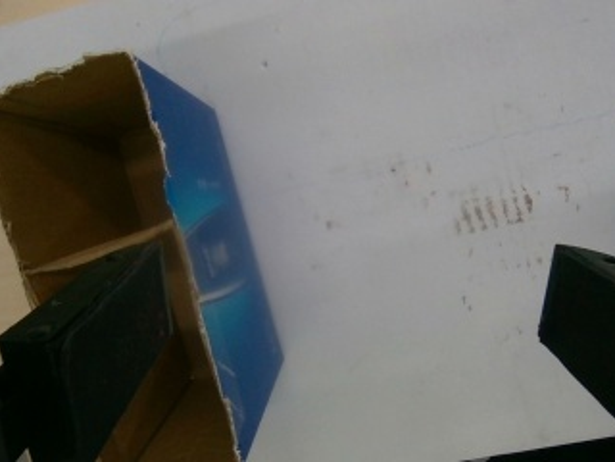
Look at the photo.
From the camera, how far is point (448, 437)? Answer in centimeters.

about 40.8 cm

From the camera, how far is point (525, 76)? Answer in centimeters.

about 36.2 cm

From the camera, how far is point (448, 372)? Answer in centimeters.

about 40.0 cm

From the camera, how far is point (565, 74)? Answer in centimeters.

about 36.0 cm

